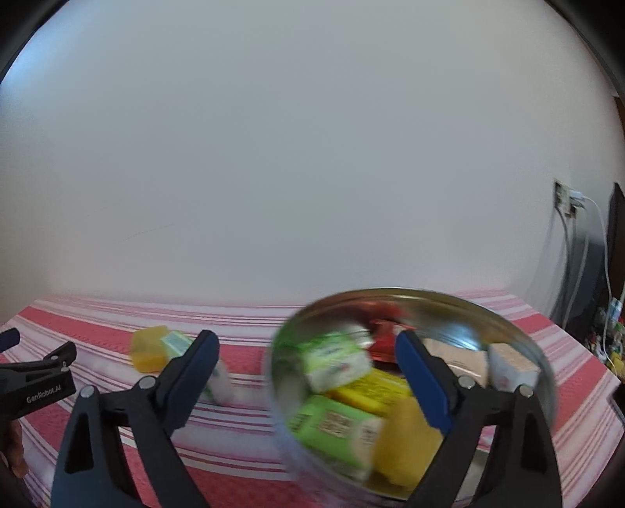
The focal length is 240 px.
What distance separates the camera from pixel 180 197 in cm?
31.7

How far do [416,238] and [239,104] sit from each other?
13.55 inches

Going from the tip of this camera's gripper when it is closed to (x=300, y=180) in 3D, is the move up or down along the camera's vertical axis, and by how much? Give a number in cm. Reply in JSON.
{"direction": "up", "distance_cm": 15.4}

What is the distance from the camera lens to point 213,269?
14.13 inches

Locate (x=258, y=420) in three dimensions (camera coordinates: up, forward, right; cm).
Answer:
(-13.6, 17.6, -4.3)

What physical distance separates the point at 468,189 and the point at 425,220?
0.373 feet

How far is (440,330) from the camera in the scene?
259mm

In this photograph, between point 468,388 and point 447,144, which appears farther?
point 447,144

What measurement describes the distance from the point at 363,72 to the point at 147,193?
1.251 ft

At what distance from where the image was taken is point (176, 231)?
33.3 cm

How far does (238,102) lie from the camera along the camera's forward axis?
0.907 ft

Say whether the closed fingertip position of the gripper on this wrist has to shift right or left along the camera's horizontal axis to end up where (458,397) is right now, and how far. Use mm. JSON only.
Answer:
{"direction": "right", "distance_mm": 49}

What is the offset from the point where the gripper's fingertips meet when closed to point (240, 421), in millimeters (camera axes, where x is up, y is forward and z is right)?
(-99, 43, -60)

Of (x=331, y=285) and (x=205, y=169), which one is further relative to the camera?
(x=331, y=285)

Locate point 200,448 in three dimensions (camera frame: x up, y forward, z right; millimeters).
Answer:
(-147, 138, -86)

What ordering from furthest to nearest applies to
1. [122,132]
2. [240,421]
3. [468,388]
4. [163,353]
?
1. [122,132]
2. [163,353]
3. [240,421]
4. [468,388]

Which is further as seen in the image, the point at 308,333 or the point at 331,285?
the point at 331,285

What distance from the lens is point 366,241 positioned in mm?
363

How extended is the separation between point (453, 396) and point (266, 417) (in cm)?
17.2

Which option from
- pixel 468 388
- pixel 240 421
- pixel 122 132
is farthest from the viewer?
pixel 122 132

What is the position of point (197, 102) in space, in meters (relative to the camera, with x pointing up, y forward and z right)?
(0.237, 0.268, -0.161)

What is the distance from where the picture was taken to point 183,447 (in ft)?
0.440

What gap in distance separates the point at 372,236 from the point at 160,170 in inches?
13.57

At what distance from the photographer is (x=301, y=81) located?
0.272 m

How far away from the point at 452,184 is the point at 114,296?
0.662 meters

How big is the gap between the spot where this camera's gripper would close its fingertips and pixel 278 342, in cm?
8.3

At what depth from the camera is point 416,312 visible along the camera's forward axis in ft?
0.888
